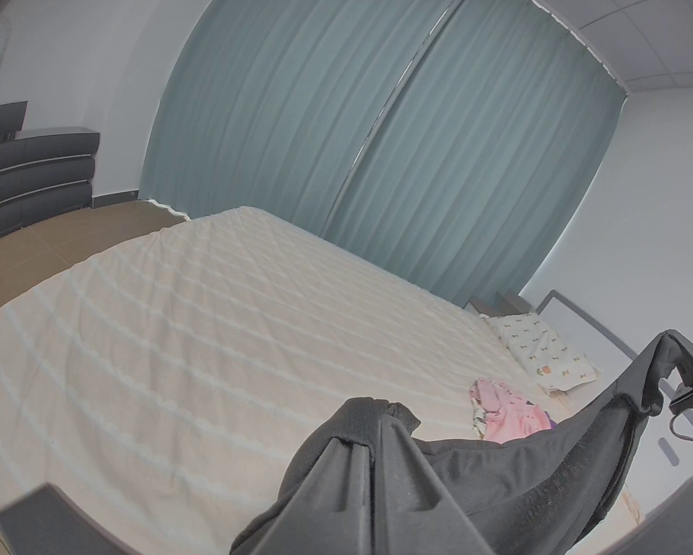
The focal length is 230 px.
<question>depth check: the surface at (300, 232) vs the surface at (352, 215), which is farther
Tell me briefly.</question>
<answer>the surface at (352, 215)</answer>
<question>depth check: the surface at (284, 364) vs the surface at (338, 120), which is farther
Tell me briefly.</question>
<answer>the surface at (338, 120)</answer>
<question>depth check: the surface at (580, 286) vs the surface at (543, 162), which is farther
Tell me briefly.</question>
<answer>the surface at (543, 162)</answer>
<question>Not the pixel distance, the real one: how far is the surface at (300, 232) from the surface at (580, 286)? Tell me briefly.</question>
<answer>I'd say 1.8 m.</answer>
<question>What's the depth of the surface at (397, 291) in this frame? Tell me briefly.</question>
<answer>Looks like 1.1 m.</answer>
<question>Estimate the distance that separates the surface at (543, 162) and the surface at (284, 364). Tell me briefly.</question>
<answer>My estimate is 2.0 m.</answer>
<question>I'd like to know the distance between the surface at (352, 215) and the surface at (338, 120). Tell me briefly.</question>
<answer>My estimate is 0.6 m.</answer>
